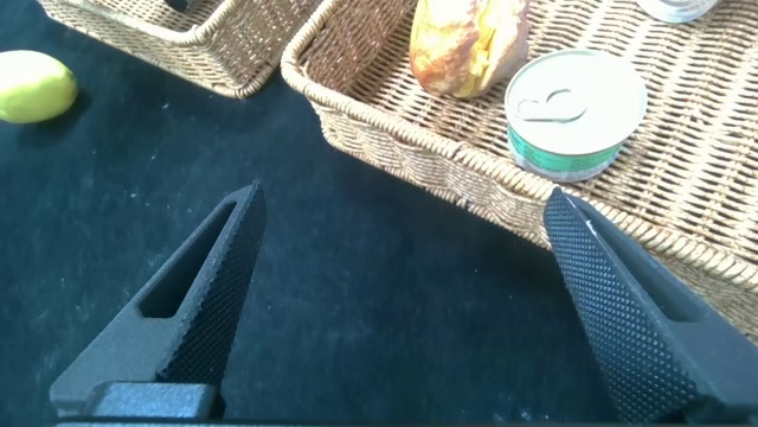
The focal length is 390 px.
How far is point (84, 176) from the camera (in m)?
0.352
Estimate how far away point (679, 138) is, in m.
0.217
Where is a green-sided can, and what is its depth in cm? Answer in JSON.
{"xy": [577, 93], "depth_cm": 20.0}
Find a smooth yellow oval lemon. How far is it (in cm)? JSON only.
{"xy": [38, 82], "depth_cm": 36.2}
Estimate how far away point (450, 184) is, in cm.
22.8
